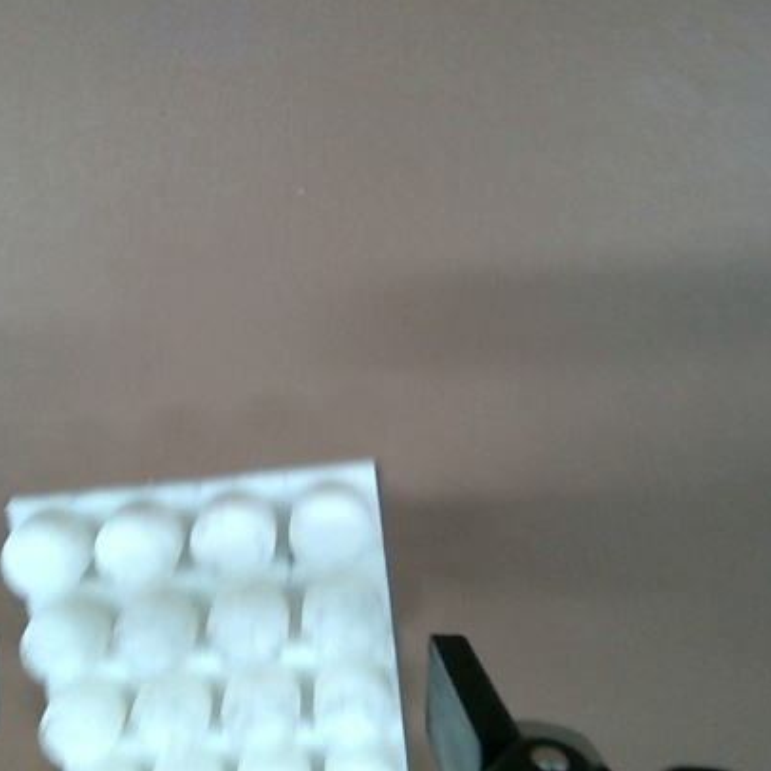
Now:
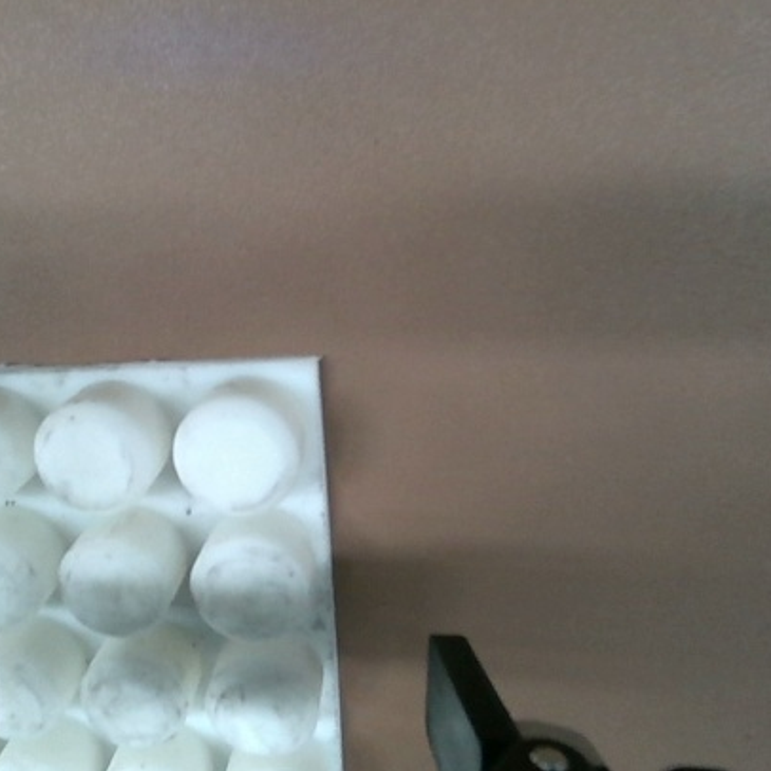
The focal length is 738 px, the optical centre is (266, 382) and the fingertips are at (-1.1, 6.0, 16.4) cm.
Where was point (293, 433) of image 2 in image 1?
[367, 514]
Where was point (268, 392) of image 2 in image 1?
[345, 487]
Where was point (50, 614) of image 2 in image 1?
[195, 661]
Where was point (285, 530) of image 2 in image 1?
[363, 584]
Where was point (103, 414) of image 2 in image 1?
[241, 512]
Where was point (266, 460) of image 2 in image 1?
[353, 534]
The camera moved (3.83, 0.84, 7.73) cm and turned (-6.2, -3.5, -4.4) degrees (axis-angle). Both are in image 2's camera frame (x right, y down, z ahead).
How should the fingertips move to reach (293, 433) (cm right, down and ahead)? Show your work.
In image 1: (367, 514)
Lens distortion: small
With the camera's turn undone = (367, 514) rotated by (6.2, 3.5, 4.4) degrees = (404, 443)
Disparity in x = 404 − 293 = 111 px
Pixels from centre = 404 − 266 = 138 px
Depth = (focal length × move right − pixels from centre × move ahead) ÷ disparity = (738 × 3.83 − 138 × 7.73) ÷ 111 = (2826.54 − 1066.74) ÷ 111 = 1759.8 ÷ 111 = 15.9 cm
Right of the camera = (x − centre x) × depth ÷ focal length = (293 − 266) × 15.9 ÷ 738 = 0.6 cm
Down from the camera = (y − centre y) × depth ÷ focal length = (433 − 382) × 15.9 ÷ 738 = 1.1 cm
Offset = (right, down, depth) − fingertips = (0.6, 1.1, 15.9) − (-1.1, 6.0, 16.4) = (1.7, -4.9, -0.5) cm
Would the fingertips close on that exact spot? no
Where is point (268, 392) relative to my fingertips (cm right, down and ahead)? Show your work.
In image 1: (345, 487)
Lens distortion: small
With the camera's turn undone = (345, 487) rotated by (6.2, 3.5, 4.4) degrees = (385, 414)
Disparity in x = 385 − 268 = 117 px
Pixels from centre = 385 − 266 = 119 px
Depth = (focal length × move right − pixels from centre × move ahead) ÷ disparity = (738 × 3.83 − 119 × 7.73) ÷ 117 = (2826.54 − 919.87) ÷ 117 = 1906.67 ÷ 117 = 16.3 cm
Right of the camera = (x − centre x) × depth ÷ focal length = (268 − 266) × 16.3 ÷ 738 = 0.0 cm
Down from the camera = (y − centre y) × depth ÷ focal length = (392 − 382) × 16.3 ÷ 738 = 0.2 cm
Offset = (right, down, depth) − fingertips = (0.0, 0.2, 16.3) − (-1.1, 6.0, 16.4) = (1.1, -5.8, -0.1) cm
Would the fingertips close on that exact spot? no
